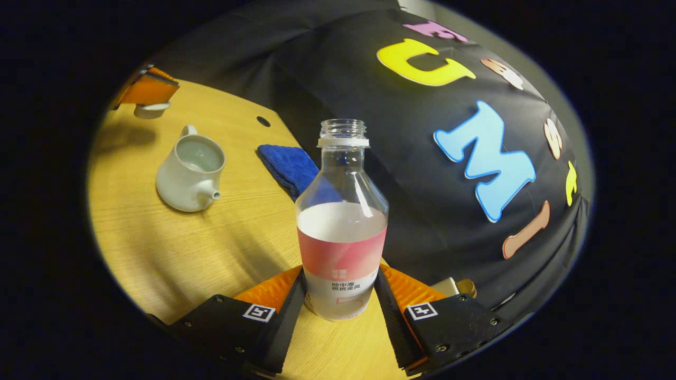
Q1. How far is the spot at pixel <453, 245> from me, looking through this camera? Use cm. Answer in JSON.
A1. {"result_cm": 42.2}

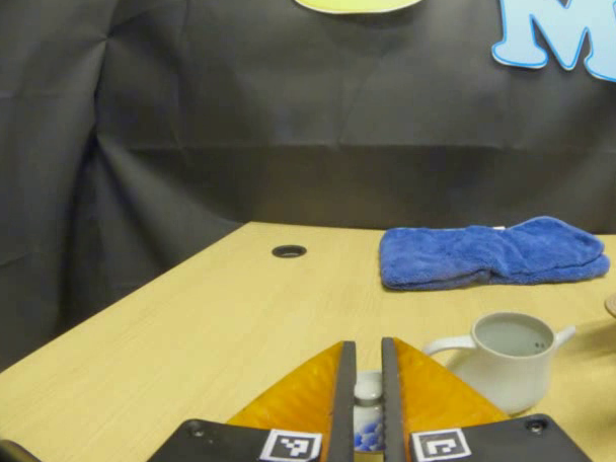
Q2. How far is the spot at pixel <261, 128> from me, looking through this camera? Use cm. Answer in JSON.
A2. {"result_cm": 61.6}

